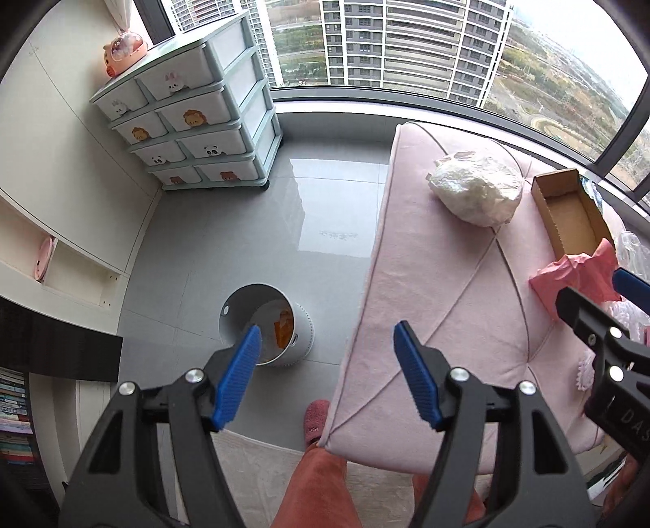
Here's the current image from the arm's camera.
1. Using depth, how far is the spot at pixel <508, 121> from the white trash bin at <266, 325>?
1601 mm.
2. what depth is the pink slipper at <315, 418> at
714 mm.
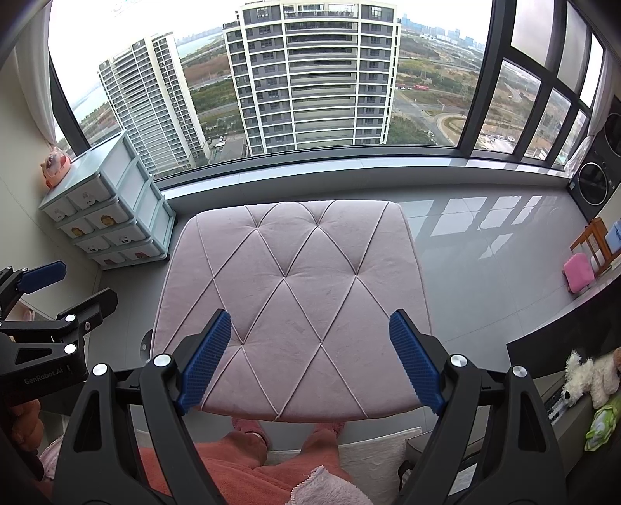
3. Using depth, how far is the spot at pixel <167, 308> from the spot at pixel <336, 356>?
409 mm.
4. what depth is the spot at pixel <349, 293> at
498 mm.
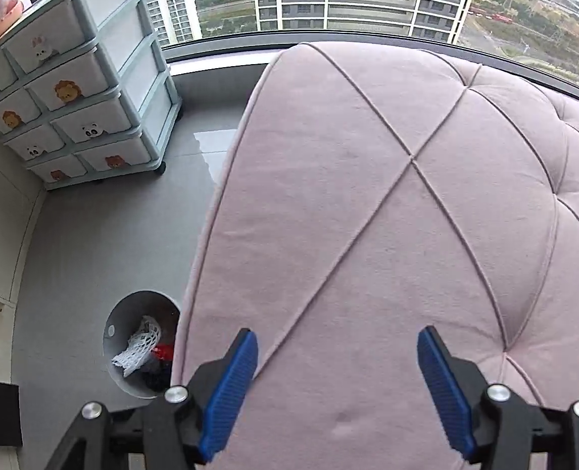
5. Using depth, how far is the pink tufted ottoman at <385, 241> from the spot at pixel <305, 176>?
80 mm.
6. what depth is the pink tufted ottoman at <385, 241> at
211 mm.
